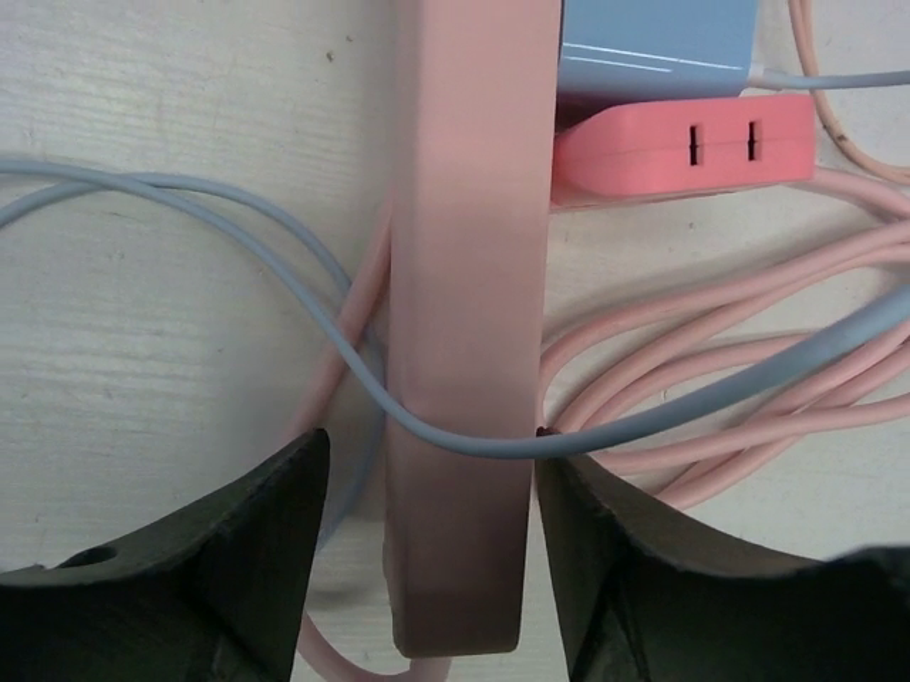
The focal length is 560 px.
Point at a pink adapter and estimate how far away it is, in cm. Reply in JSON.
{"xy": [649, 149], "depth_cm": 9.9}
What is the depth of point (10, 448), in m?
0.137
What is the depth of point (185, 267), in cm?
13.9
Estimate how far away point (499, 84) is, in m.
0.093
